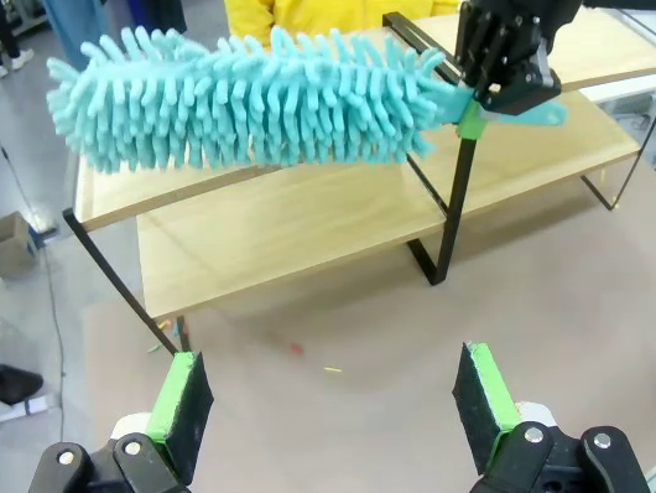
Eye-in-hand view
Measured from the camera, is pixel (x=541, y=382) farther than pixel (x=496, y=72)? Answer yes or no. -> Yes.
How much distance separates the camera from pixel (x=337, y=473)? -> About 54.5 cm.
Give the depth of pixel (x=495, y=5) relative to the camera. -> About 25.3 cm.
